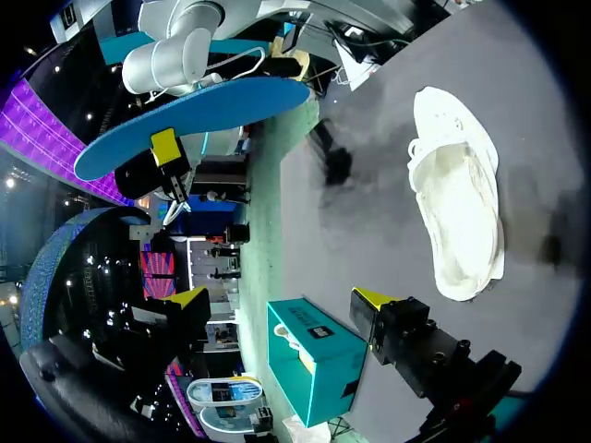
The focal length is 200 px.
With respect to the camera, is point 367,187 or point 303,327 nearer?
point 367,187

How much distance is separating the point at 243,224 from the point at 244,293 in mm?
2281

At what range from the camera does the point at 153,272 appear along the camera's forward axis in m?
5.319

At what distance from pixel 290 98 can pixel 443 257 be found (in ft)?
0.785

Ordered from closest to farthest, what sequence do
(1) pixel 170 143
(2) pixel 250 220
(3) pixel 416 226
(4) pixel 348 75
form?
(1) pixel 170 143 < (3) pixel 416 226 < (4) pixel 348 75 < (2) pixel 250 220

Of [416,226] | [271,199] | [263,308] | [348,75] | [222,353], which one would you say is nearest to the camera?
[416,226]

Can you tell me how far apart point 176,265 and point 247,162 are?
4129 mm

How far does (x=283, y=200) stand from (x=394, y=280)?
656mm

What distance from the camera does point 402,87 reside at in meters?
0.267

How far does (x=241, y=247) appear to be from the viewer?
236.73 inches

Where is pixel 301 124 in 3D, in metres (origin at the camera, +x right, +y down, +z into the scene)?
(0.163, -1.288, 2.375)

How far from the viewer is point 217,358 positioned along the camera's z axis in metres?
5.450

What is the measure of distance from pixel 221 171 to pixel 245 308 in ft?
14.667

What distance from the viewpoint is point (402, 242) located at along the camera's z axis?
31.0 cm

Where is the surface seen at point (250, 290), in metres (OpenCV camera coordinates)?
(-1.053, 1.895, 5.055)

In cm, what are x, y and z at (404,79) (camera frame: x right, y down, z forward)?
(22.6, -27.6, 25.5)

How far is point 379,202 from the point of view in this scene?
364 millimetres

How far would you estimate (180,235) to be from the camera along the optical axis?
5.803m

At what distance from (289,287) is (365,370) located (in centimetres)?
51.9

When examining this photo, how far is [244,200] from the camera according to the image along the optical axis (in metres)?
5.201

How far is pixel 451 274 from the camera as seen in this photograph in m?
0.143

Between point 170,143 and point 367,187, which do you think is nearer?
point 170,143

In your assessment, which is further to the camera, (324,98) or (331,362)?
(324,98)
